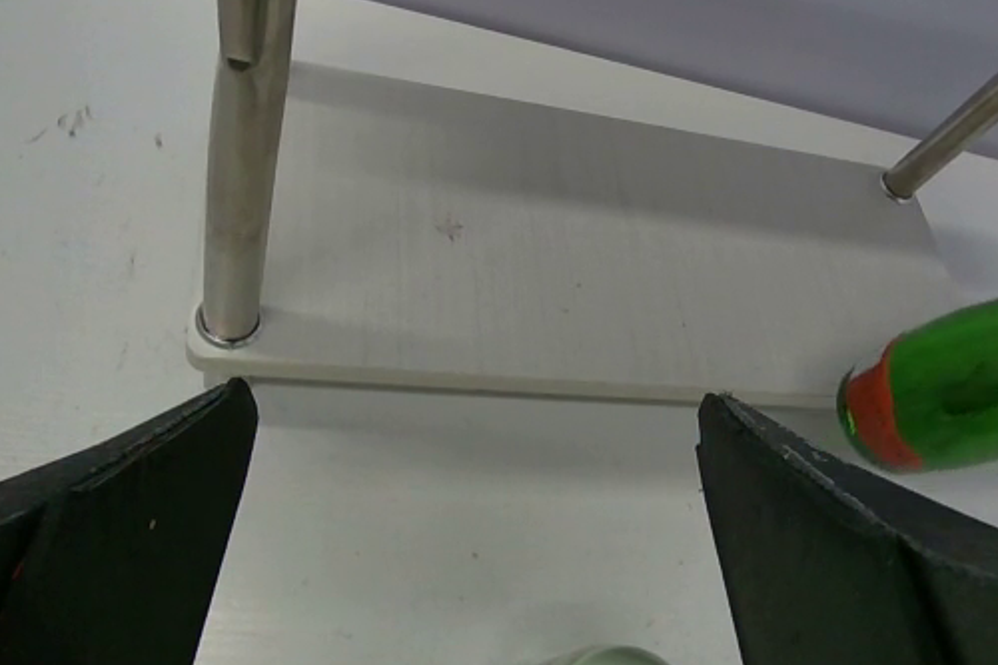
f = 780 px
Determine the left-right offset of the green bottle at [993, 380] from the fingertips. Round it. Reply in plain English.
Taken left-right from the claw, the green bottle at [993, 380] is located 21 cm right.
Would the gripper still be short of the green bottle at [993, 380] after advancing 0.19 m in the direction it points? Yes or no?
No.
